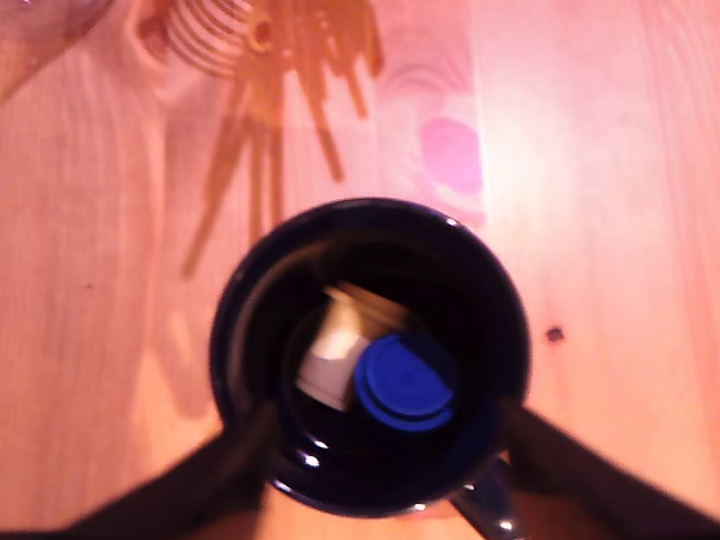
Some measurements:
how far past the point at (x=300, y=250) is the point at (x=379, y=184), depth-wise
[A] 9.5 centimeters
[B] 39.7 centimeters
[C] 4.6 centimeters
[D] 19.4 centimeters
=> [A]
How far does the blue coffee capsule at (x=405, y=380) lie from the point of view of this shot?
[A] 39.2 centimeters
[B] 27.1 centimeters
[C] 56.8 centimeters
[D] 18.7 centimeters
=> [D]
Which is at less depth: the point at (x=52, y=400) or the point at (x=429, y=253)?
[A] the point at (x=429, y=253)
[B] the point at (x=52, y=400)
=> [A]
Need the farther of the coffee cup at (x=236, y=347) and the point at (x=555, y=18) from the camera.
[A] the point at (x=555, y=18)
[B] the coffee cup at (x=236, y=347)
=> [A]
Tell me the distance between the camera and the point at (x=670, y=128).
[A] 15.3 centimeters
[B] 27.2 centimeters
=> [B]
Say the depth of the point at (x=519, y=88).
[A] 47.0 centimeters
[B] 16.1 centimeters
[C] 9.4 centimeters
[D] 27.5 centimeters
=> [D]
